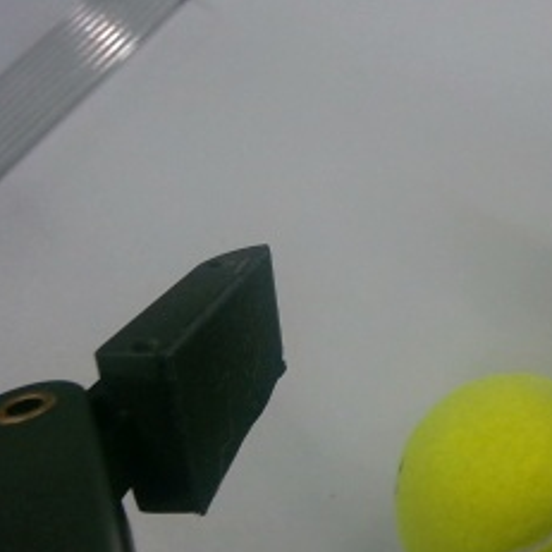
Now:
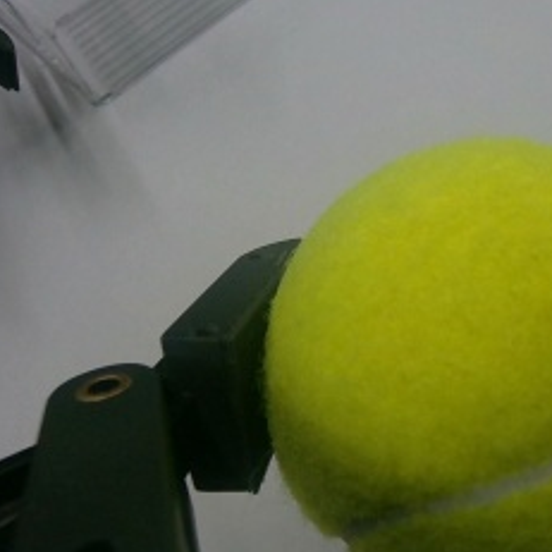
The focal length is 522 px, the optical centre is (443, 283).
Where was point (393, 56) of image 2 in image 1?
[159, 170]
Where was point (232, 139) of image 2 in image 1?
[35, 265]
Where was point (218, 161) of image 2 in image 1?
[24, 286]
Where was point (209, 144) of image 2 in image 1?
[15, 273]
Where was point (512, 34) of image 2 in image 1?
[247, 136]
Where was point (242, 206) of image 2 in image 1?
[46, 320]
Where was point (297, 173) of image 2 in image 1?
[89, 282]
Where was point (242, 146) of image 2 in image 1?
[43, 269]
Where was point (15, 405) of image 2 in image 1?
out of view
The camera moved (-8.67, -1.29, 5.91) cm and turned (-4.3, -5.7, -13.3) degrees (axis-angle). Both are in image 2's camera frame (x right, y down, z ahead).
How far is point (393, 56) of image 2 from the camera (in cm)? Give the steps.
Match in image 1: (159, 170)
Lens distortion: small
Without the rotation = (159, 170) rotated by (4.3, 5.7, 13.3) degrees = (254, 79)
Shift in x = 254 - 393 = -139 px
Pixels from centre = 254 - 443 = -189 px
Depth = (focal length × move right - pixels from centre × move ahead) / shift = (522 × (-8.67) - (-189) × 5.91) / (-139) = (-4525.74 - (-1116.99)) / (-139) = -3408.75 / (-139) = 24.5 cm
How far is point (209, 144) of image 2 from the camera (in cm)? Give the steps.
Match in image 1: (15, 273)
Lens distortion: small
Without the rotation = (15, 273) rotated by (4.3, 5.7, 13.3) degrees = (108, 149)
Shift in x = 108 - 209 = -101 px
Pixels from centre = 108 - 443 = -335 px
Depth = (focal length × move right - pixels from centre × move ahead) / shift = (522 × (-8.67) - (-335) × 5.91) / (-101) = (-4525.74 - (-1979.85)) / (-101) = -2545.89 / (-101) = 25.2 cm
